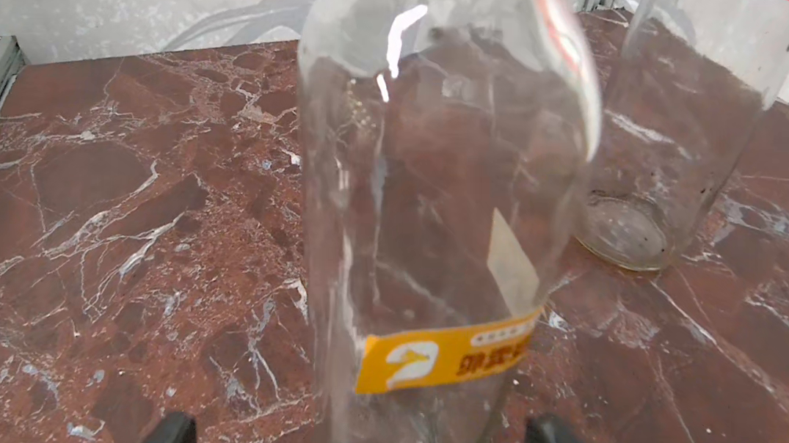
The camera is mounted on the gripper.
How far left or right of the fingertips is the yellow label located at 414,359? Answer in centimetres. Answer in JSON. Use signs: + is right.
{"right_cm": 1.1}

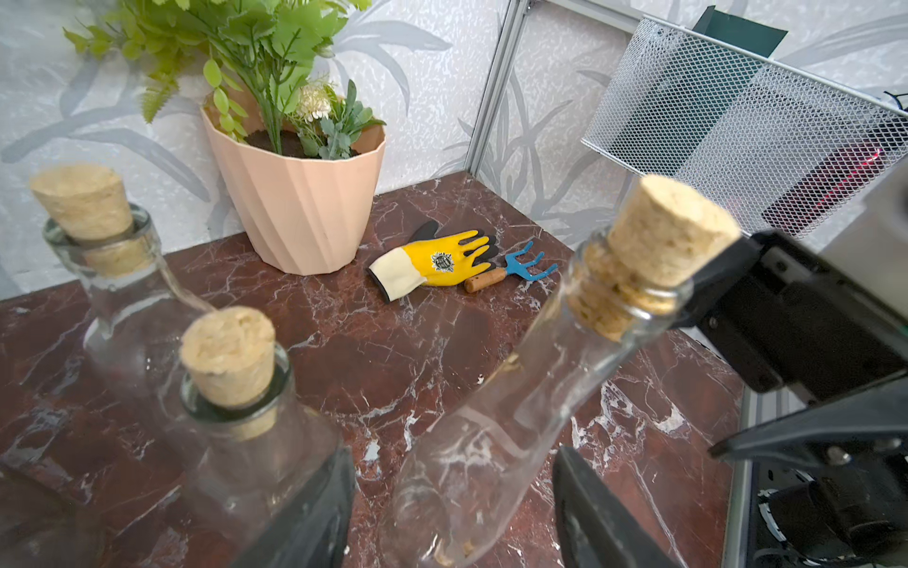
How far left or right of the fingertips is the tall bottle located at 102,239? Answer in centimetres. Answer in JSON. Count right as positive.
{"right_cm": -13.2}

